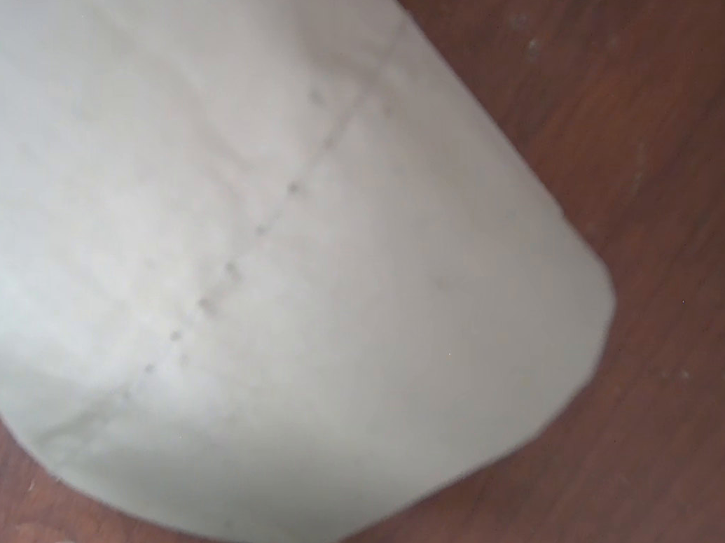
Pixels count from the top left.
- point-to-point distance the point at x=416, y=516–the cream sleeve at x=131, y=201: 3.3 in.
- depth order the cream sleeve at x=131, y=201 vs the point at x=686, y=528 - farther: The point at x=686, y=528.
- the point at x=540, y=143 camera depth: 3.3 in.
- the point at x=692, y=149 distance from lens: 3.5 in.
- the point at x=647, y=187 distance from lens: 3.5 in.
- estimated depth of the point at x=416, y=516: 4.0 in.
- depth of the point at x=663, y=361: 3.9 in.
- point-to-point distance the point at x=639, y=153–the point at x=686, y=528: 3.0 in.
